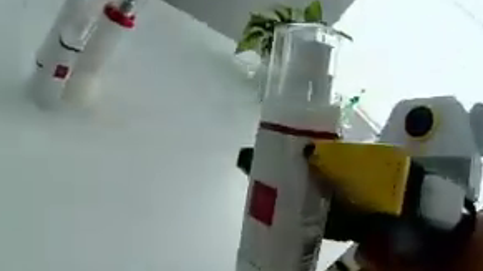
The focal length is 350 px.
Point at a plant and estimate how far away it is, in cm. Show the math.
Position in the image: (258, 35)
Edge pixels: (236, 48), (319, 0)
Span in pixels = sqrt((319 - 236)^2 + (48 - 0)^2) = 96 px
Real span ≈ 36.1 cm
Depth = focal length * real span / span in pixels = 350 * 36.1 / 96 = 131.6 cm
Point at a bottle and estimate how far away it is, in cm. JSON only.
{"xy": [284, 221], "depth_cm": 12.7}
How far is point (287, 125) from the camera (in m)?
0.129
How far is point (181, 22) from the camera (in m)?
1.278
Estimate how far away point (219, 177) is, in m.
0.532
